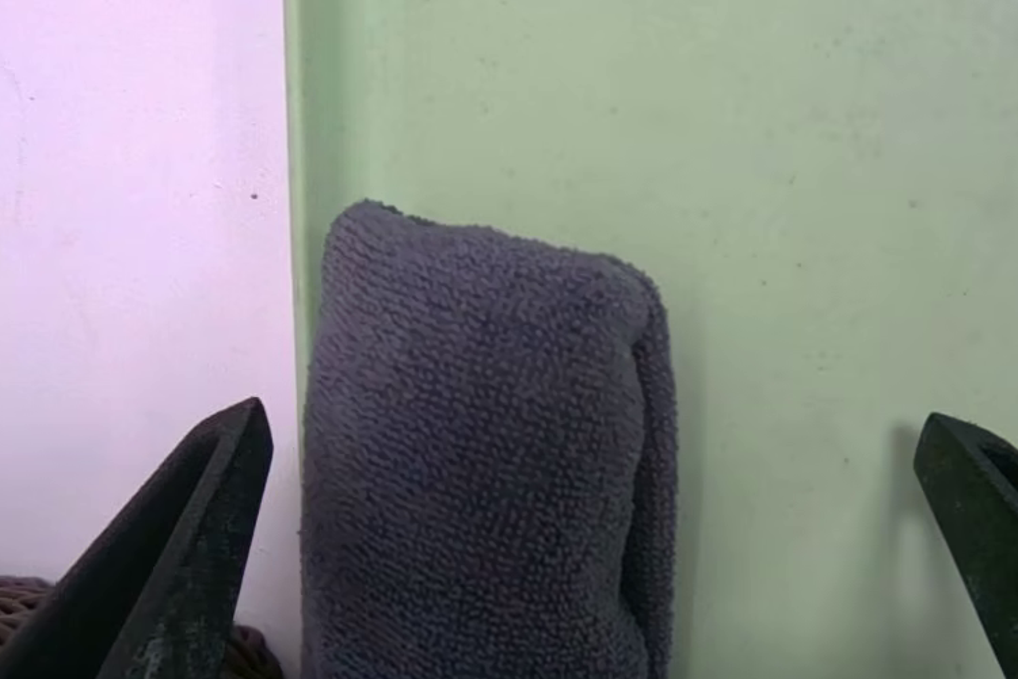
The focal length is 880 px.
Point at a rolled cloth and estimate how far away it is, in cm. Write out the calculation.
Location: (484, 568)
Edge pixels: (303, 564), (673, 572)
Size in pixels = sqrt((673 - 303)**2 + (572 - 564)**2) = 370 px
True size ~ 5.2 cm
Depth = focal length * true size / size in pixels = 880 * 5.2 / 370 = 12.4 cm
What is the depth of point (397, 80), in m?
0.146
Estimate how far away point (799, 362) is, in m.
0.135
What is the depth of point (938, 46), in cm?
11.8
